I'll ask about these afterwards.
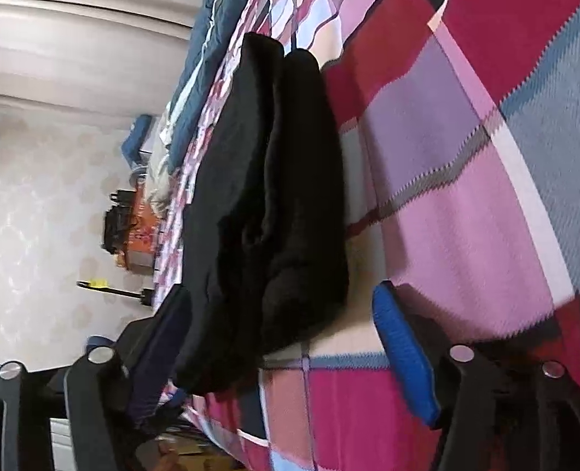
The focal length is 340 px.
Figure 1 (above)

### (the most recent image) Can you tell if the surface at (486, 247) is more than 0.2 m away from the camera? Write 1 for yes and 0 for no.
0

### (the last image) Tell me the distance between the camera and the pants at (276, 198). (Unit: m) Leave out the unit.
0.146

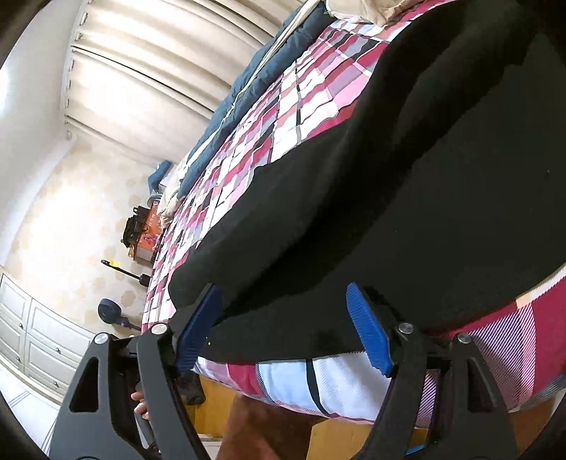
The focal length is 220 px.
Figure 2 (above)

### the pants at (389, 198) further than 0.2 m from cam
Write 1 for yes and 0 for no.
0

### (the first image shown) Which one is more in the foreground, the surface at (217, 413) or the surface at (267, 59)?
surface at (267, 59)

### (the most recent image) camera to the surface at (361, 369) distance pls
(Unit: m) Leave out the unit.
0.107

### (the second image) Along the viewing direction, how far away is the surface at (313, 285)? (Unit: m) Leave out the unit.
0.157

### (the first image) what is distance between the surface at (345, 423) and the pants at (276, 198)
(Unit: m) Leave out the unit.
0.111

